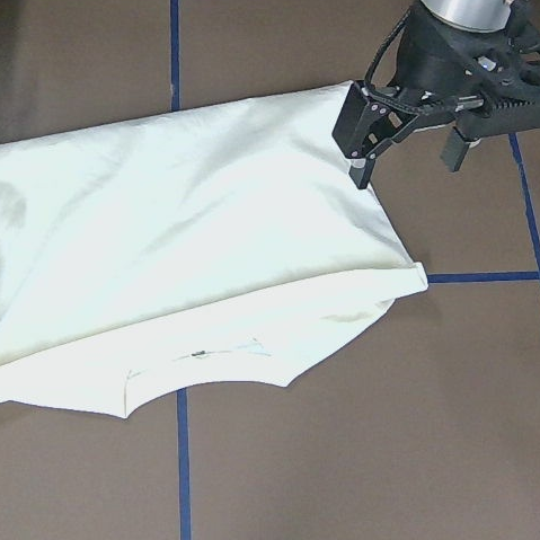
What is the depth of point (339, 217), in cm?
84.8
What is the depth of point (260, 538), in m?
0.73
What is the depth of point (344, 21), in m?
0.99
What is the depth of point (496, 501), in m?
0.76
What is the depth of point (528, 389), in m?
0.81
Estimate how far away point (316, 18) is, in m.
0.99
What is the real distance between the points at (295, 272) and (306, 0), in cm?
37.5
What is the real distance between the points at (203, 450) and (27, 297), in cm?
23.7
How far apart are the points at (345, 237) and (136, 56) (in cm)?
34.1
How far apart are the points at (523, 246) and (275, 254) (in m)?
0.28
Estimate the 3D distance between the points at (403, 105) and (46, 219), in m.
0.42
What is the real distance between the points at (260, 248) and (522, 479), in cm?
34.6
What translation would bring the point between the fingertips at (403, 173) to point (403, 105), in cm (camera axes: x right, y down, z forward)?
-1.8, -5.1, -8.2
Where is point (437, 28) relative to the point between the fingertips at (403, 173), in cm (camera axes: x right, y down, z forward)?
-0.7, -9.8, -14.1
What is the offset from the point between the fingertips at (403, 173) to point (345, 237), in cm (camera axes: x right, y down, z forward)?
-2.6, 6.7, 16.4
